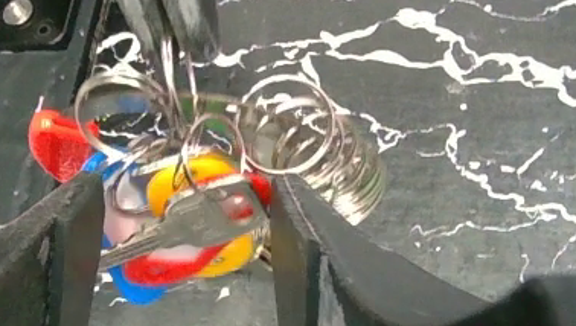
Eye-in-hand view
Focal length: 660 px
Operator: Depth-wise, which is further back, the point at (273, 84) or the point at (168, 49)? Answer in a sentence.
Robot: Of the point at (273, 84) and the point at (168, 49), the one sitting further away is the point at (273, 84).
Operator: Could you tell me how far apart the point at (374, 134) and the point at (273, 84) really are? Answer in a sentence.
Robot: Taking depth into account, the point at (374, 134) and the point at (273, 84) are 6.1 cm apart.
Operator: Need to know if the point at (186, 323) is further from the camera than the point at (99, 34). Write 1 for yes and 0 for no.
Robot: 0
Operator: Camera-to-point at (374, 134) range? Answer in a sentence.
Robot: The z-distance from the camera to the point at (374, 134) is 34.4 cm.
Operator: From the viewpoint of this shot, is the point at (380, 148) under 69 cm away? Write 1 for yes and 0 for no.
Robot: 1
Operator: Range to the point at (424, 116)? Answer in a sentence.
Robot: In this image, the depth of the point at (424, 116) is roughly 34.4 cm.
